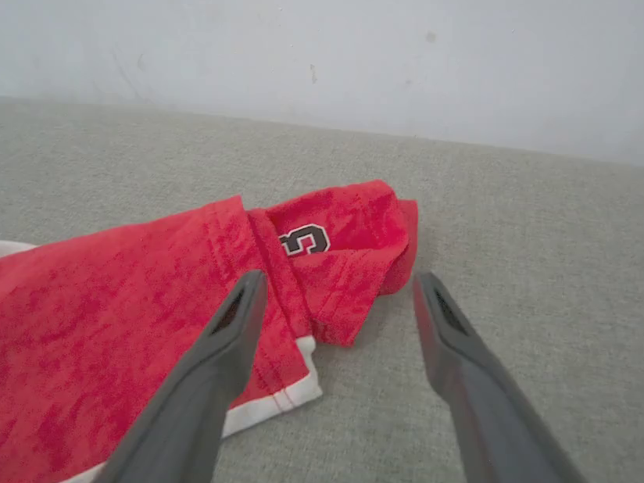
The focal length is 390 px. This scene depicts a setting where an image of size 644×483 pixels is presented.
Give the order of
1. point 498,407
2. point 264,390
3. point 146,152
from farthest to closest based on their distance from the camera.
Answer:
point 146,152, point 264,390, point 498,407

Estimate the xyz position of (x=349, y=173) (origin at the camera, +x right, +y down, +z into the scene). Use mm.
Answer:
(20, -49, 281)

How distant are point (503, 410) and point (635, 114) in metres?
0.434

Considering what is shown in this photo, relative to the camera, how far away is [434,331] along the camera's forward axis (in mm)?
87

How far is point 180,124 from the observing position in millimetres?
352

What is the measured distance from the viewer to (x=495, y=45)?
0.356 m

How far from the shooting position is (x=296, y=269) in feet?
0.579

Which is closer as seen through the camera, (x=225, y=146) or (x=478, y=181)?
(x=478, y=181)

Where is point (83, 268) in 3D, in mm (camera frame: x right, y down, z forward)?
(-104, 12, 172)

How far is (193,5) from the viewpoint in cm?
41.6

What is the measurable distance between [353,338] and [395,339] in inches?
0.93

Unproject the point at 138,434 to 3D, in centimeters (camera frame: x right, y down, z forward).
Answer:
(-2.9, 3.1, 6.3)

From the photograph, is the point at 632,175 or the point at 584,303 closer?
the point at 584,303

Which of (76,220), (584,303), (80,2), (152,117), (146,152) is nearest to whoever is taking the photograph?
(584,303)

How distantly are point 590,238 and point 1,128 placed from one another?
0.496m

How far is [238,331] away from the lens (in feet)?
0.280

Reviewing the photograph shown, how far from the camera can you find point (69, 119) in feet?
1.217

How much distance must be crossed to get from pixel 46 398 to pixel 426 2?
15.69 inches

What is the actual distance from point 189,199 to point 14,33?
0.480 metres

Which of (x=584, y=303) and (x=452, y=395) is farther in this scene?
(x=584, y=303)

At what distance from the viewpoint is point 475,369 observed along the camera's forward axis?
0.251 ft

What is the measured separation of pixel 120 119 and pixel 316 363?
318 millimetres

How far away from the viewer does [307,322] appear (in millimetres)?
166
